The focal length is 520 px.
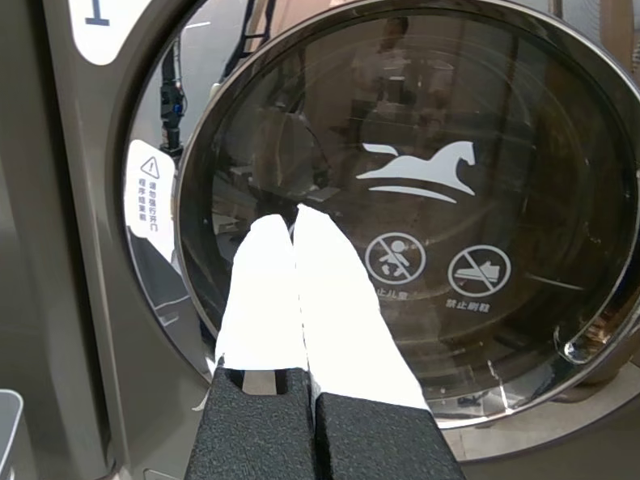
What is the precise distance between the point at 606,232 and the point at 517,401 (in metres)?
0.184

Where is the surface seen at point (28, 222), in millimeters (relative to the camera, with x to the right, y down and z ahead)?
(-334, -21, 565)

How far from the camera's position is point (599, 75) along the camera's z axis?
0.410 m

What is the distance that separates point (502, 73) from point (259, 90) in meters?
0.185

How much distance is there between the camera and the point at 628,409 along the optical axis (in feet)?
1.834

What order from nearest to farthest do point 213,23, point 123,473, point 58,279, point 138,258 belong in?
point 213,23 < point 138,258 < point 58,279 < point 123,473

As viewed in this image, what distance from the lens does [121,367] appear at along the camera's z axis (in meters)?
0.626

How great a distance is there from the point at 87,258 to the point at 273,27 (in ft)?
1.088

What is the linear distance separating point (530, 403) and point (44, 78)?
1.900 feet

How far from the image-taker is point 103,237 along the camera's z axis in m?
0.530

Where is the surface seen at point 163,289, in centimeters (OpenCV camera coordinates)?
(-16.6, 5.2, 53.7)

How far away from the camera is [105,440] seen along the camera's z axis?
79.8 centimetres

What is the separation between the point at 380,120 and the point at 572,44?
14.0 cm

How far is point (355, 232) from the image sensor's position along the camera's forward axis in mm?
487

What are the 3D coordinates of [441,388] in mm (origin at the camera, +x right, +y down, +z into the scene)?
(120, 151, 553)

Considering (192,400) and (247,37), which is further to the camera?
(192,400)

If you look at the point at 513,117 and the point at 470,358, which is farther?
the point at 470,358

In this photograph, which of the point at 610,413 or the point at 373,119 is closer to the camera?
the point at 373,119

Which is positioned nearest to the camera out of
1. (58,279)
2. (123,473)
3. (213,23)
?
(213,23)

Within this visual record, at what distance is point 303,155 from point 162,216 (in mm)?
149

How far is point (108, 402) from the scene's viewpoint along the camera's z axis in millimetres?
687

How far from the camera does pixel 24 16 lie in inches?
18.37

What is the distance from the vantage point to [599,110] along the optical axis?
427 millimetres
